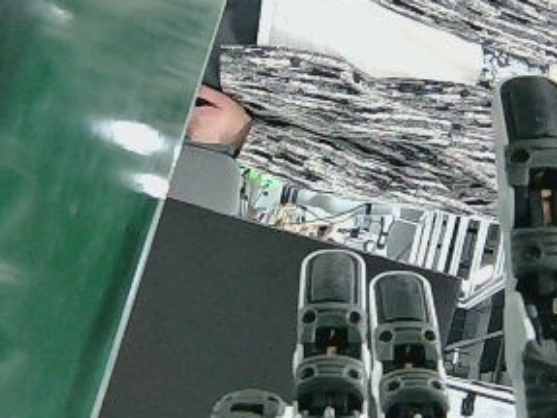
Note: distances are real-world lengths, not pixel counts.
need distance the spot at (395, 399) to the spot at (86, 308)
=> 8.5 cm
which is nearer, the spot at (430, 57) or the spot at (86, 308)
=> The spot at (86, 308)
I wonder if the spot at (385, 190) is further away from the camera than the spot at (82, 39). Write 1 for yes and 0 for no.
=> 1
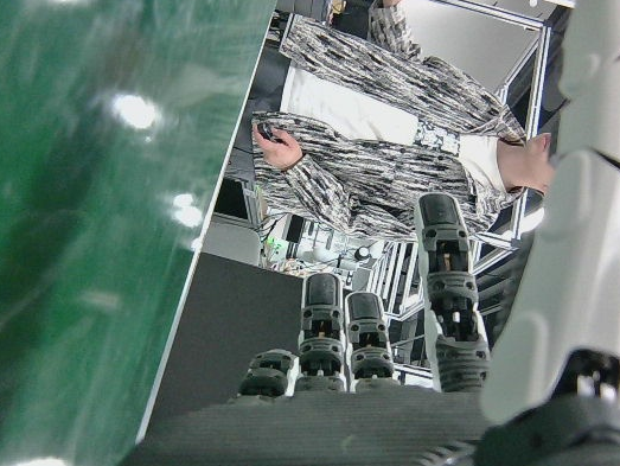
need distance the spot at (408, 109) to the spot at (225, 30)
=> 126.0 cm
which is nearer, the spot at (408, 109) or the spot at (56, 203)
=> The spot at (56, 203)
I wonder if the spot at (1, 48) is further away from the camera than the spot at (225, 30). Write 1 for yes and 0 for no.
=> 0
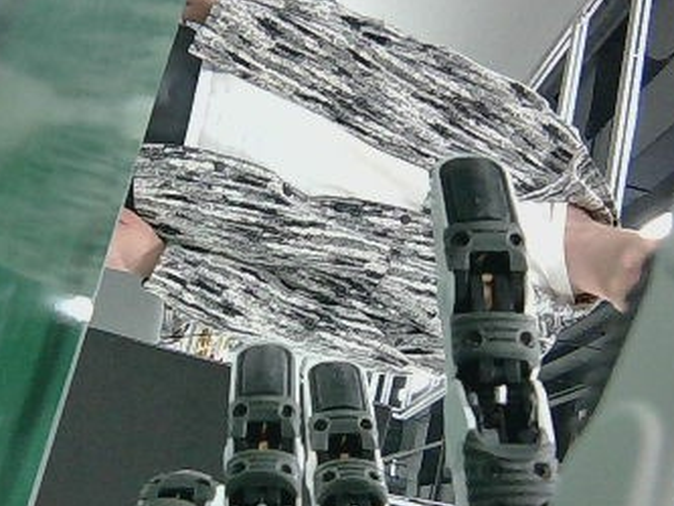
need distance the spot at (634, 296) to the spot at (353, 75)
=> 126.5 cm
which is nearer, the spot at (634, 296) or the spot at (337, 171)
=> The spot at (634, 296)
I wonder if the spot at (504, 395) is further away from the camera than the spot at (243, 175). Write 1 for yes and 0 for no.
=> 0
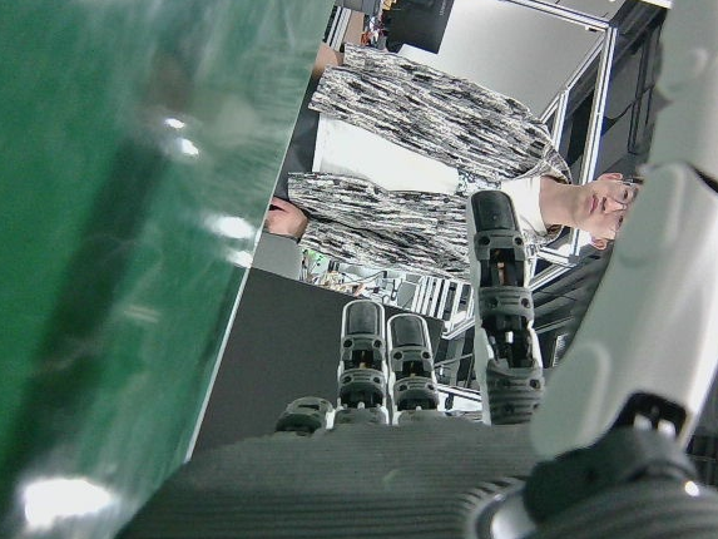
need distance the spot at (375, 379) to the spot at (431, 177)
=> 119.5 cm
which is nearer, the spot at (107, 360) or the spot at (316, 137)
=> The spot at (107, 360)
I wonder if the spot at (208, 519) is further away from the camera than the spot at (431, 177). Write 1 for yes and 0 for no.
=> 0
